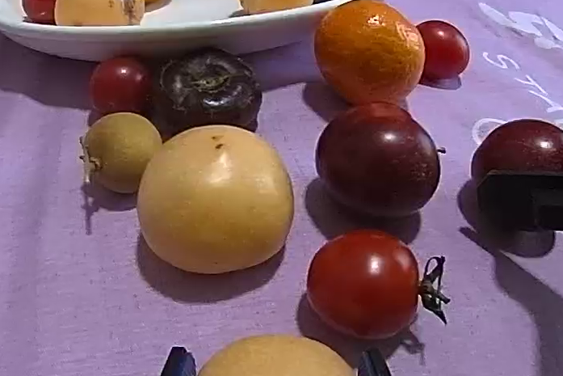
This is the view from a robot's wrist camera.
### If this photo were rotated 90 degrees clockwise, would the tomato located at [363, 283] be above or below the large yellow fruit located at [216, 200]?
Below.

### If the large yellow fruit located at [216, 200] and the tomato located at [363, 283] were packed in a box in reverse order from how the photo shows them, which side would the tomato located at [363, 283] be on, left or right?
Left.

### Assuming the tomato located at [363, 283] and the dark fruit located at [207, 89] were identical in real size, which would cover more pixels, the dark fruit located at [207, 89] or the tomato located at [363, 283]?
The tomato.

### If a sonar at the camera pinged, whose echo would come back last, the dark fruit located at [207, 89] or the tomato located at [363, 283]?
The dark fruit.

